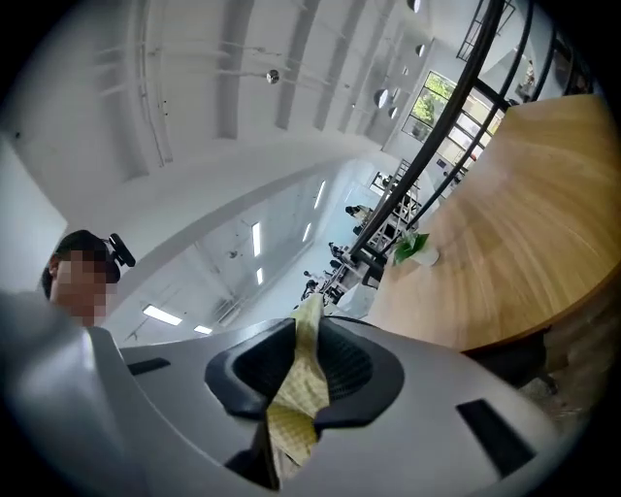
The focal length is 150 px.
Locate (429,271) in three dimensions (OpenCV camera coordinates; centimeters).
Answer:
(51.5, 10.2, 51.4)

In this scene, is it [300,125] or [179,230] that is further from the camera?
[300,125]

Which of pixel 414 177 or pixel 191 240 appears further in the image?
pixel 191 240

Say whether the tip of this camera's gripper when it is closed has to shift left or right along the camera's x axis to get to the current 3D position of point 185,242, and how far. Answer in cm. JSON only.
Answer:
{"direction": "left", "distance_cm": 107.4}

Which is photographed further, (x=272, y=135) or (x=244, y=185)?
(x=272, y=135)

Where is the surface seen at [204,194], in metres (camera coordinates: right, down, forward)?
(-1.044, -0.534, 1.278)

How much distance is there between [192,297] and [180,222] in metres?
3.685

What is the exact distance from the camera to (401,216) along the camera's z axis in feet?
7.035

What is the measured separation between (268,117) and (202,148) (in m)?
1.692

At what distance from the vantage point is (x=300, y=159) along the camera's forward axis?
2.255 metres

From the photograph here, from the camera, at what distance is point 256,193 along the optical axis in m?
1.561

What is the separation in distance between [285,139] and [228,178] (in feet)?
7.136

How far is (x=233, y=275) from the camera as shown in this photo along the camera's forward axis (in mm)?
4906

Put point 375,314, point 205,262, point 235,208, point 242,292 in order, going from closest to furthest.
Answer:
point 375,314 < point 235,208 < point 205,262 < point 242,292

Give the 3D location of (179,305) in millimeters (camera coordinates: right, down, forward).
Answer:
(-3451, 1570, 3087)

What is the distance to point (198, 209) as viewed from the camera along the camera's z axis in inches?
45.49

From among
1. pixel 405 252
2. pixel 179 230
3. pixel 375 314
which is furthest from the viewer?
pixel 179 230

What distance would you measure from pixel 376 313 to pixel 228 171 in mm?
2080

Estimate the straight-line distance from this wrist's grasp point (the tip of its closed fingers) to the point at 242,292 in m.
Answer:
6.603

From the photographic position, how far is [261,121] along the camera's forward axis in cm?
252.2

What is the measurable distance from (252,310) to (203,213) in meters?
5.581

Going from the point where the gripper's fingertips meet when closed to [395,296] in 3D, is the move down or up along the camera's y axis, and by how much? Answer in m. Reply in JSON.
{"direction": "down", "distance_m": 0.195}

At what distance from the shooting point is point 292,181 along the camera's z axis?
1998mm

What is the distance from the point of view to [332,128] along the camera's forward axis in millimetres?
4330

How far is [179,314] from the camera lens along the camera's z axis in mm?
3240

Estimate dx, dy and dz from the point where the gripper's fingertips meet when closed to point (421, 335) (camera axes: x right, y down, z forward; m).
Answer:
(0.362, 0.221, 0.243)

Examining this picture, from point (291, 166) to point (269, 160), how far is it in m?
0.348
